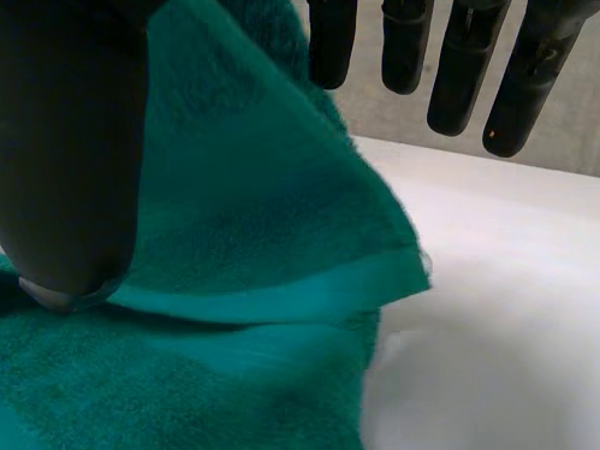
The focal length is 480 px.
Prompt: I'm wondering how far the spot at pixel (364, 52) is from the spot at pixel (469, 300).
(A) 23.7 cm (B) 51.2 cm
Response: (B)

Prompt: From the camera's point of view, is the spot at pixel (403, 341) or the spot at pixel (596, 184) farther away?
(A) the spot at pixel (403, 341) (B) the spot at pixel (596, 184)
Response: (B)

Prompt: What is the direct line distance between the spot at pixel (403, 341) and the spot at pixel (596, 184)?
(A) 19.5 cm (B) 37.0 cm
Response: (B)

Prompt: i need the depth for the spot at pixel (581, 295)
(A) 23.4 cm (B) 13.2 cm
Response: (A)

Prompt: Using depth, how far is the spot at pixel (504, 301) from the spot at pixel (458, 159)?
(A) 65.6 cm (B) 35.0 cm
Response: (B)

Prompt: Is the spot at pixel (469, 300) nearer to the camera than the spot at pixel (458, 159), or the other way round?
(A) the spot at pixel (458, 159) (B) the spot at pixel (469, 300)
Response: (B)

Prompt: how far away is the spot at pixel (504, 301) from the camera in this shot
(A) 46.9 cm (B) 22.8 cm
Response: (B)

